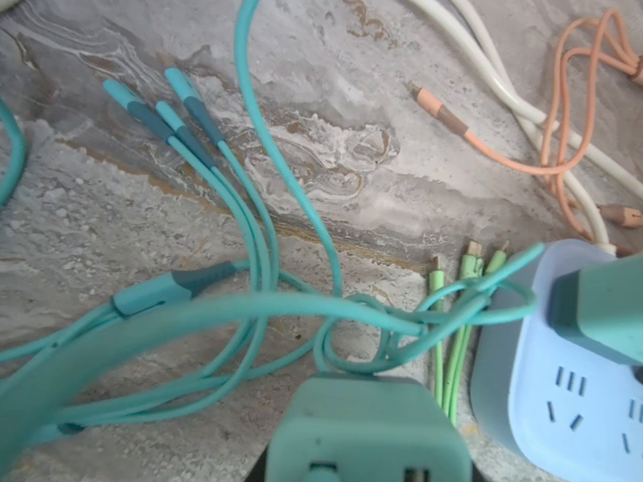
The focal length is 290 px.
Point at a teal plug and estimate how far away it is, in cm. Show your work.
Position in the image: (367, 451)
Endpoints: (268, 448), (467, 448)
Size in pixels = 467 - 268 = 199 px
True size ≈ 3.9 cm
Depth = focal length · true size / size in pixels = 290 · 3.9 / 199 = 5.7 cm
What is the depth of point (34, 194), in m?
0.113
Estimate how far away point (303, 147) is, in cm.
14.1
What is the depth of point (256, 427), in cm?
12.2
